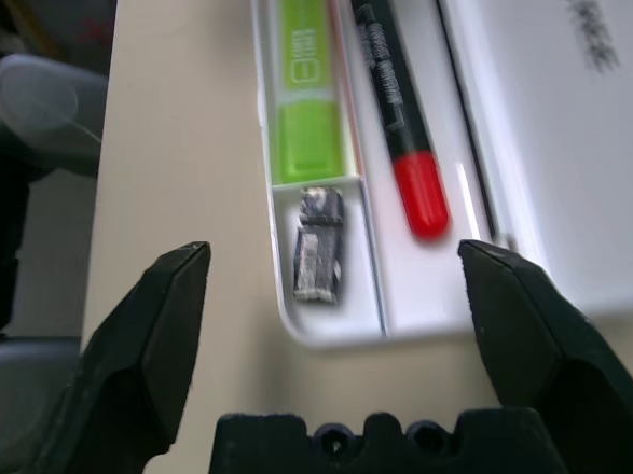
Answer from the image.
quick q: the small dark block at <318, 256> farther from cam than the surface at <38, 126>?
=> no
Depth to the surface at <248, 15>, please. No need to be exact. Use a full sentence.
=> Measured from the camera, the surface at <248, 15> is 21 cm away.
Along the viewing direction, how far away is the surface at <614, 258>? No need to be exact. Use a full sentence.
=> In this image, the depth of the surface at <614, 258> is roughly 12 cm.
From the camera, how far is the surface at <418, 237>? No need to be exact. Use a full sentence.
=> Seen from the camera, the surface at <418, 237> lies at a depth of 16 cm.
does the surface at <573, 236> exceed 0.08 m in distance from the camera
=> yes
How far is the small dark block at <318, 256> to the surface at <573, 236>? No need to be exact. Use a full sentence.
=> The Euclidean distance from the small dark block at <318, 256> to the surface at <573, 236> measures 8 cm.
